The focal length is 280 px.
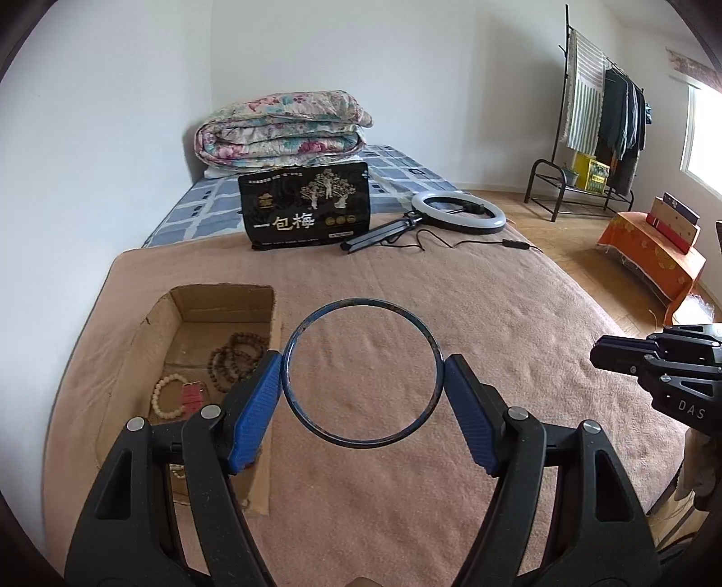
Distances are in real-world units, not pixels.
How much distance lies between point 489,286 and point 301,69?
1.497m

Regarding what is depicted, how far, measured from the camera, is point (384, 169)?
1079 mm

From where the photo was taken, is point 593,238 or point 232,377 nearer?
point 232,377

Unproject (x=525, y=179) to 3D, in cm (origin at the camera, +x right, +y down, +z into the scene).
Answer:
(137.9, -88.1, 193.0)

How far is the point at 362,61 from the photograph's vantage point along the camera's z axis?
47.73 inches

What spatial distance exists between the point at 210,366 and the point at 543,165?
2.322 metres

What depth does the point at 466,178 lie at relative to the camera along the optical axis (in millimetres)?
1848

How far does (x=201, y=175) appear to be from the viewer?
1.088 meters

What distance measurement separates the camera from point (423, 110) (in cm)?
147.8

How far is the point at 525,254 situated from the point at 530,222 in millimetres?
1260

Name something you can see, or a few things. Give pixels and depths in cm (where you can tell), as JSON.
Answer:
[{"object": "cream bead bracelet", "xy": [167, 397]}, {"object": "black snack bag", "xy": [307, 206], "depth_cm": 48.6}, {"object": "folded floral quilt", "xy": [280, 131], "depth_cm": 97.5}, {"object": "orange-covered bench", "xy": [650, 252]}, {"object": "blanket", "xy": [406, 293], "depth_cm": 42.5}, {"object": "thin blue bangle", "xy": [361, 308]}]

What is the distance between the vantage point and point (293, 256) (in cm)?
50.1

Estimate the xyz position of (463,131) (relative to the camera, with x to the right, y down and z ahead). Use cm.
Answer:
(69.3, -104.7, 161.0)

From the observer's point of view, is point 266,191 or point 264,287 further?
point 266,191

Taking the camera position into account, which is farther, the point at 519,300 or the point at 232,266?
the point at 232,266

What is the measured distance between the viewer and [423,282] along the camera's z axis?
1.473 ft

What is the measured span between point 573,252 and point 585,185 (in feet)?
2.738

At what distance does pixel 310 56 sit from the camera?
113.2cm
